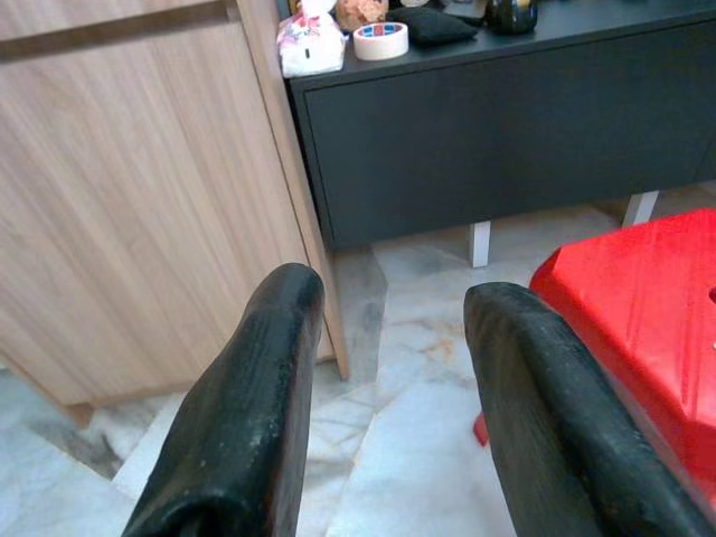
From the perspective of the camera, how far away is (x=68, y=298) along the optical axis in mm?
708

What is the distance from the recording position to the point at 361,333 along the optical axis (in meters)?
1.034

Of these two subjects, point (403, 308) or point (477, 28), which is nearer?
point (477, 28)

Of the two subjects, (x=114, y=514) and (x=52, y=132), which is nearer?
(x=52, y=132)

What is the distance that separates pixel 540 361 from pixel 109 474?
100.4cm

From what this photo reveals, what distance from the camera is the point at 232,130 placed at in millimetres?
563

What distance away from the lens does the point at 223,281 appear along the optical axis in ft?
2.386

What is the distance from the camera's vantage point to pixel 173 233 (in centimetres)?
65.4

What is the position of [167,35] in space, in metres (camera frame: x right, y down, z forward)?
(-0.203, -0.244, 0.482)

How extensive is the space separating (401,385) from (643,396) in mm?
570

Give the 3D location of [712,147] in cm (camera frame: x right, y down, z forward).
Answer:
(70.6, -23.2, 89.5)

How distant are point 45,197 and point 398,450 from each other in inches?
26.98

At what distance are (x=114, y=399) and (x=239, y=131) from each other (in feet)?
2.115

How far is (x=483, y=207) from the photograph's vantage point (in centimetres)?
91.3

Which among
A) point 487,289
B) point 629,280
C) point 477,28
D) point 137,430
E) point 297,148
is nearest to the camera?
point 487,289

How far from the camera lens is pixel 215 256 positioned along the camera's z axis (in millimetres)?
692

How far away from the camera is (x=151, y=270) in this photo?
0.693 m

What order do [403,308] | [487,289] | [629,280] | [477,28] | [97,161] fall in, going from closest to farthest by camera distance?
[487,289]
[629,280]
[97,161]
[477,28]
[403,308]

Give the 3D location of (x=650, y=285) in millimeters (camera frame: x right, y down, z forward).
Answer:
(306, 23, 469)

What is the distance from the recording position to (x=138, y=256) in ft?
2.210

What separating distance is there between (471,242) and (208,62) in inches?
30.24

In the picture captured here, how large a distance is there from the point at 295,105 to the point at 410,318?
1.793 ft

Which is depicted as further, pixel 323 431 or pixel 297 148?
pixel 323 431
